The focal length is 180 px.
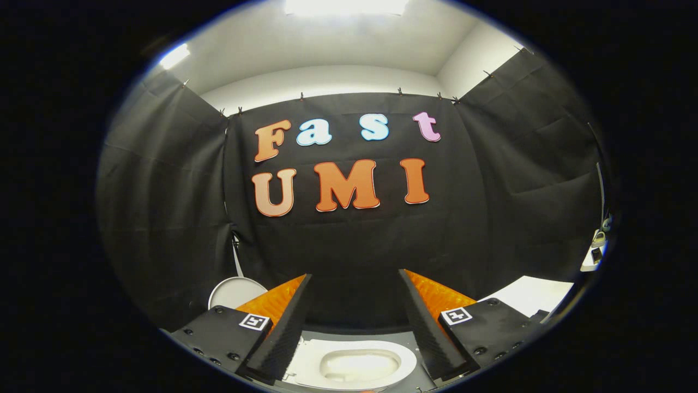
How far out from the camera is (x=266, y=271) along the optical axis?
119.0cm

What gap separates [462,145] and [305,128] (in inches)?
46.96

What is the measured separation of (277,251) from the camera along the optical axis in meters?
1.111

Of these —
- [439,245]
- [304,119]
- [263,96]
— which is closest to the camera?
[439,245]

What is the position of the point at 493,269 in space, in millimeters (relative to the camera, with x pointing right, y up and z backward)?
(1036, -564, -935)

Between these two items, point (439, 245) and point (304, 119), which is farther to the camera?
point (304, 119)

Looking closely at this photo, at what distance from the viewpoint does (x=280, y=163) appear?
1.131m

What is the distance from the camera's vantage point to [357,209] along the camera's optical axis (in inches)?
42.66

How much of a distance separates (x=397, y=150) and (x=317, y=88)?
4.721ft

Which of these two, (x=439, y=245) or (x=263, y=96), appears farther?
(x=263, y=96)

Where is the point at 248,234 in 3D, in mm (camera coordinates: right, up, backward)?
(-780, -260, -1143)

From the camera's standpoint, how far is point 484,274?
0.967m

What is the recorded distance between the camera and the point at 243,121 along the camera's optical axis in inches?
46.82

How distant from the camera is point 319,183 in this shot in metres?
1.097

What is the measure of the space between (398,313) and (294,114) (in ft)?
6.160

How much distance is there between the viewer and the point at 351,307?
105.7 centimetres

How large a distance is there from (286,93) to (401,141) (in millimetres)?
1442
